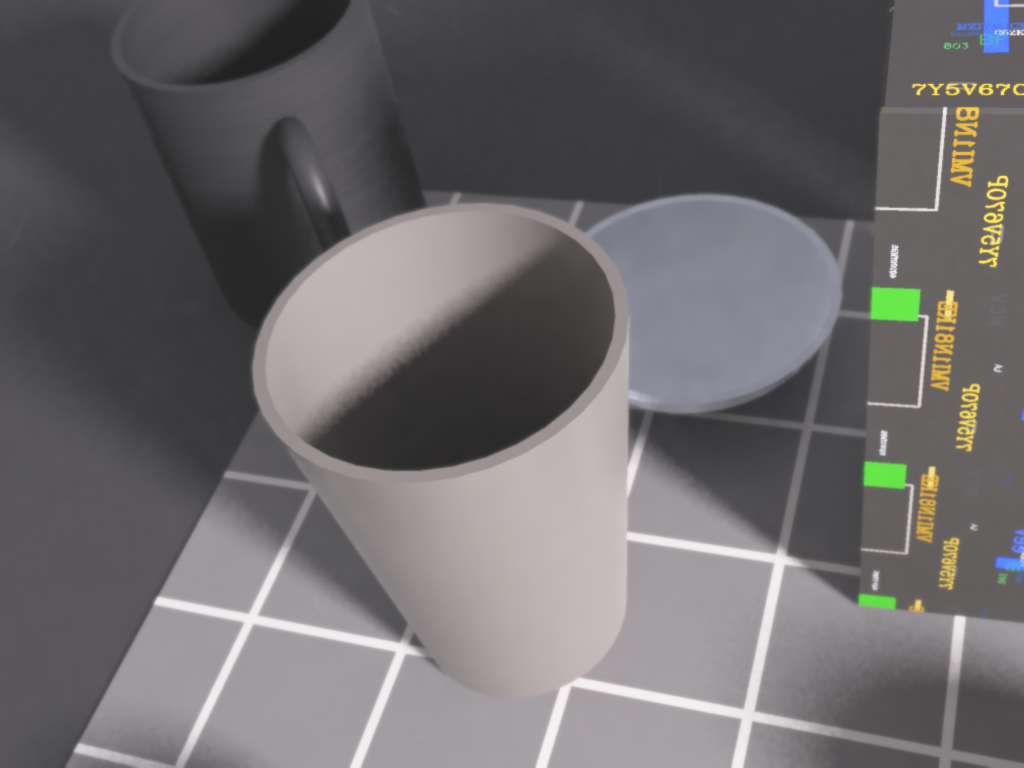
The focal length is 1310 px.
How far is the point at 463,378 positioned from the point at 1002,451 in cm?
13.7

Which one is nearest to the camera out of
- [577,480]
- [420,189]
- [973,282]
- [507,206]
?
[973,282]

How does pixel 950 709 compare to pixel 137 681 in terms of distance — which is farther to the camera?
pixel 137 681

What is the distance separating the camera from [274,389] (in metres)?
0.293

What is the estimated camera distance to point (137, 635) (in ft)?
1.275

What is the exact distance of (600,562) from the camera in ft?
1.046

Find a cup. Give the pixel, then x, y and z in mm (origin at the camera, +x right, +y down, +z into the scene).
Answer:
[455,386], at (-15, 1, 352)

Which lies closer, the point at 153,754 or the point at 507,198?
the point at 153,754

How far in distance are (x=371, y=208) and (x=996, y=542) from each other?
0.735 ft

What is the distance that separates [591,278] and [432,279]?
0.152 ft

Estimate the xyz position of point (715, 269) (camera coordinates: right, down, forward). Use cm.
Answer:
(6.8, -3.9, 44.0)

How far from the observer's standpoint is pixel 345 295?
0.320 meters

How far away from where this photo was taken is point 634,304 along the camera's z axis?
438mm

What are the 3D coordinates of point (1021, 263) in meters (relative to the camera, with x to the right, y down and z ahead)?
(0.098, -0.023, 0.251)

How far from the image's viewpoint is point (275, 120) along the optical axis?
0.395 meters

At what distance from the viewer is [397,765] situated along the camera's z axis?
34.6 centimetres

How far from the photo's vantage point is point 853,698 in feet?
1.104

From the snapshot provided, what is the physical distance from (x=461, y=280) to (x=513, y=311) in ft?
0.051
